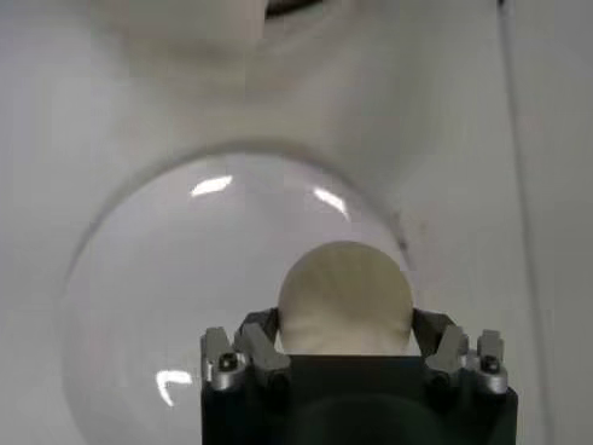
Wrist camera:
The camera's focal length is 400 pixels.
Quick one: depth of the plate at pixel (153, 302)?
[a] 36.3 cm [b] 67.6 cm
a
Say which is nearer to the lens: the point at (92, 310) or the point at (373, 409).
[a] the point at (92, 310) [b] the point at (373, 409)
b
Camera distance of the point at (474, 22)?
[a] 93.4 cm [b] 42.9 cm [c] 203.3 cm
b
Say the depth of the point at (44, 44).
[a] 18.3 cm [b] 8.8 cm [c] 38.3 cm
c
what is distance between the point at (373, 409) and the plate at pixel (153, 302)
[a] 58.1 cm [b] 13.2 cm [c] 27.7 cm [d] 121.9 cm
c
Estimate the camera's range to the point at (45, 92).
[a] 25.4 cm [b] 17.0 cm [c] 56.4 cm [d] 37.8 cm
d
